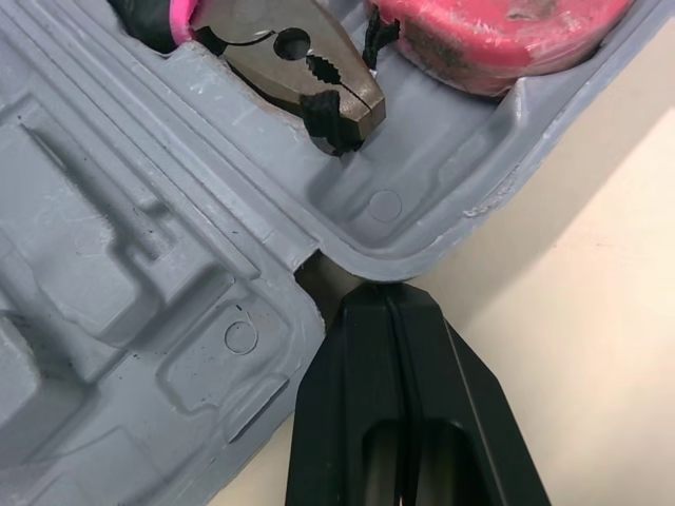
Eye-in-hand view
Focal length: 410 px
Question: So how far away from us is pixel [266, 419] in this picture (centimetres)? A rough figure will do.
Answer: 8 centimetres

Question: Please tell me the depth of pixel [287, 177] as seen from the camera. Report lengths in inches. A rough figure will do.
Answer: 4 inches

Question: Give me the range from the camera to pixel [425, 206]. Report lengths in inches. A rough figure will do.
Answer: 4 inches

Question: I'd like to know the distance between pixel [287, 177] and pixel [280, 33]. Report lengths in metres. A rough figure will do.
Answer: 0.04 metres

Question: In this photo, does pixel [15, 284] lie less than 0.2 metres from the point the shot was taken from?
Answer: Yep

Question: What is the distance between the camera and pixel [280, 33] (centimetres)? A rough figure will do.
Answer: 10 centimetres

